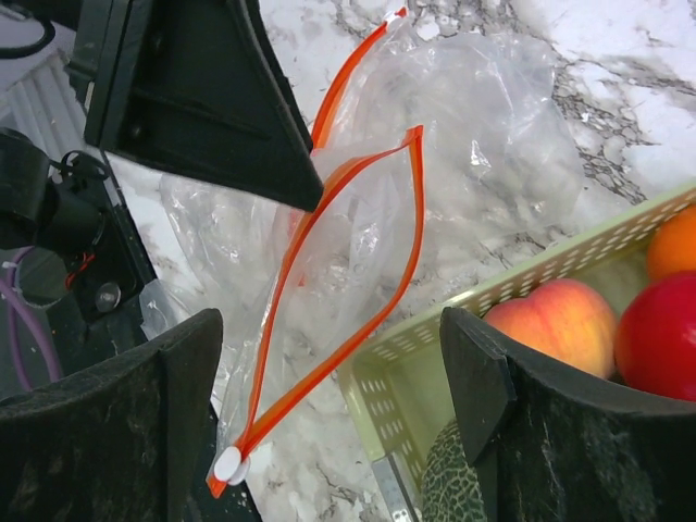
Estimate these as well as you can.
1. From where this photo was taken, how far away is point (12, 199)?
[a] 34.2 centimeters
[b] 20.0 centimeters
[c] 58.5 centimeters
a
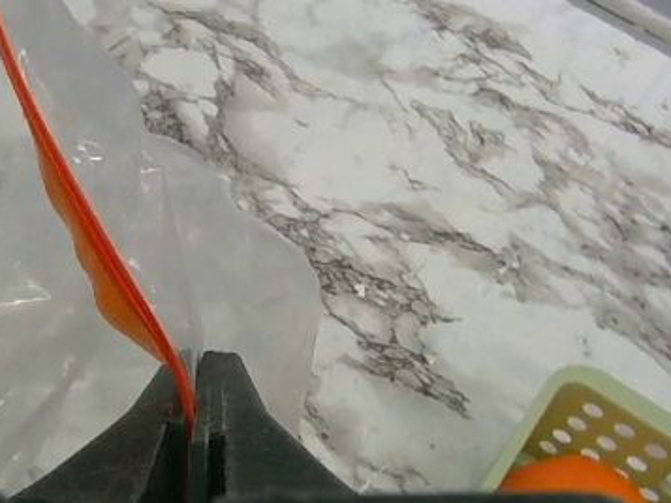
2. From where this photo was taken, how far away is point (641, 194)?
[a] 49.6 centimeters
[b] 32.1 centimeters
a
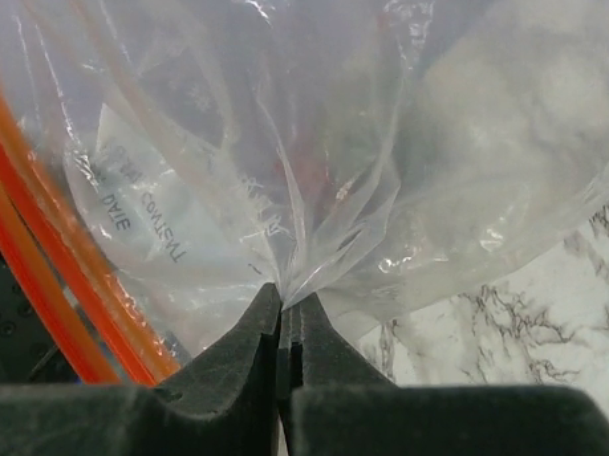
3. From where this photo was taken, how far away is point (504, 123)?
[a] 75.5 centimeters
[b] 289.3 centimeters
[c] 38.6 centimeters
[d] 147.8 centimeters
c
